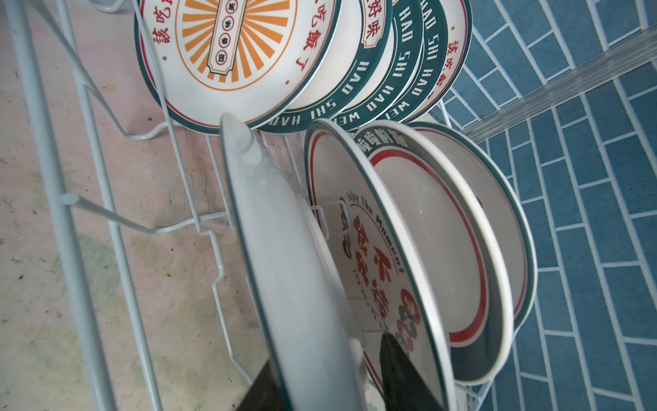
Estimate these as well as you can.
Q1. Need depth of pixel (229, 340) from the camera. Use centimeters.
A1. 19.5 cm

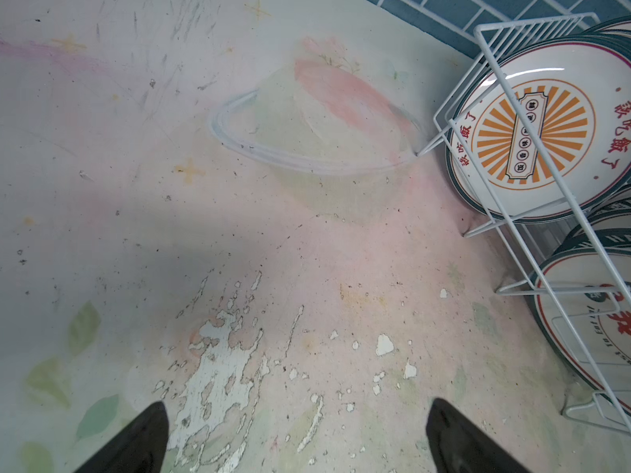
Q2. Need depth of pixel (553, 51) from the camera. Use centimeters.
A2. 30.6 cm

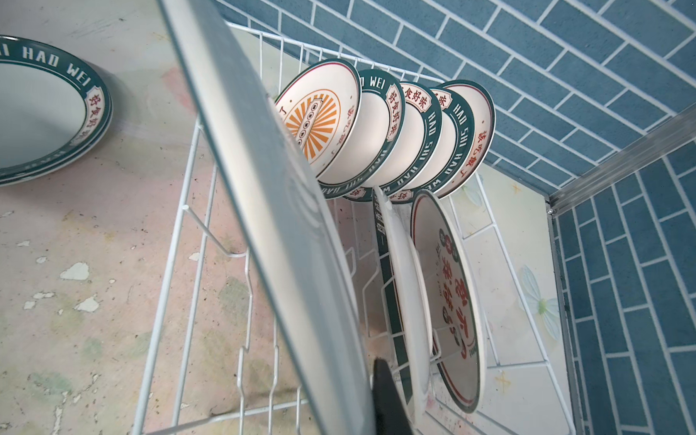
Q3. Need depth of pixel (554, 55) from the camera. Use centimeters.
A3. 41.3 cm

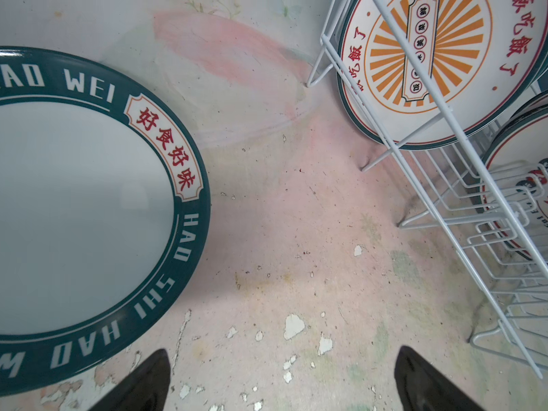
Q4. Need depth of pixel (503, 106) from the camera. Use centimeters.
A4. 21.5 cm

